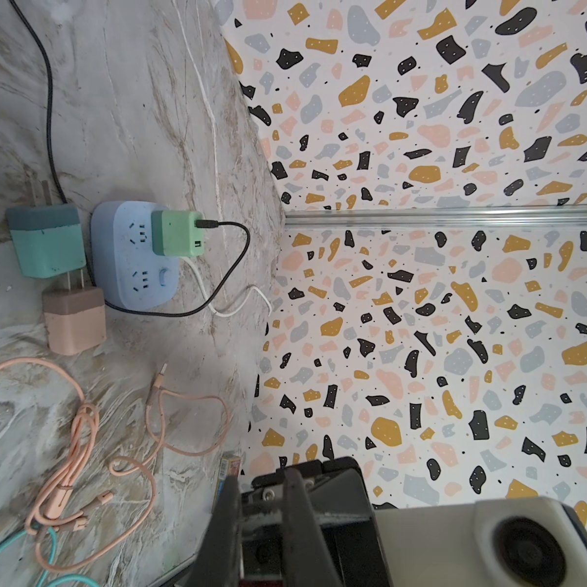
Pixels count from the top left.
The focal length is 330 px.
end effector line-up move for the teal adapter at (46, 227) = 6 inches left / 1 inch up
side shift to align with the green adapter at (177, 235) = 3 inches left
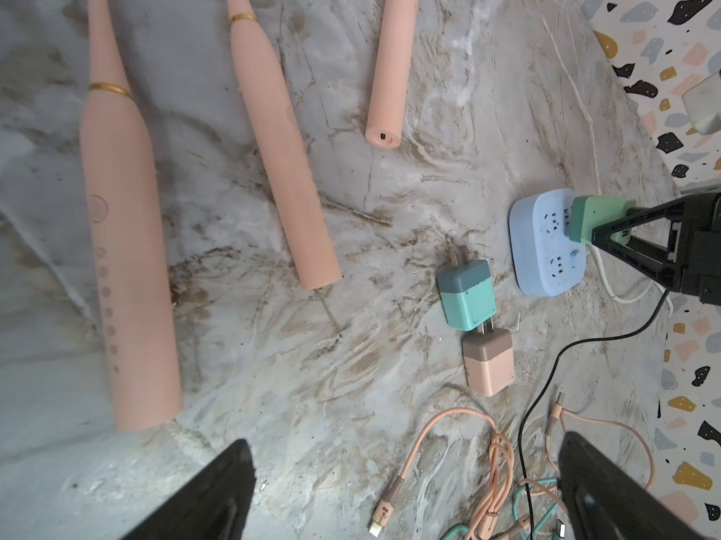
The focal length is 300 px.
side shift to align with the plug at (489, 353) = 3 inches right
